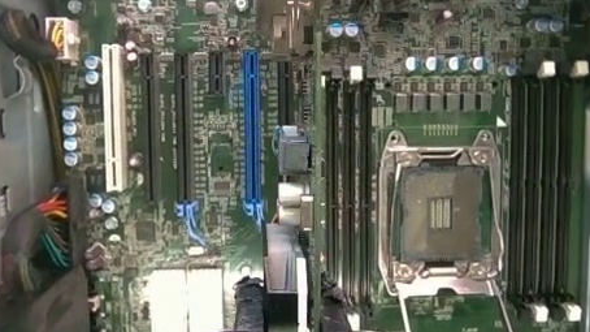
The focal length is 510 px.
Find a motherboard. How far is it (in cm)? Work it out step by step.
Pixel: (432, 86)
Opposite edges: (67, 155), (581, 162)
Span in the image = √((581 - 67)² + (162 - 155)²) = 514 px
Real span ≈ 31.6 cm
Depth = focal length × real span / span in the image = 510 × 31.6 / 514 = 31.4 cm
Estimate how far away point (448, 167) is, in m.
0.314
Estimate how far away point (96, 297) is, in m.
0.317
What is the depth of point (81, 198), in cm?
30.3
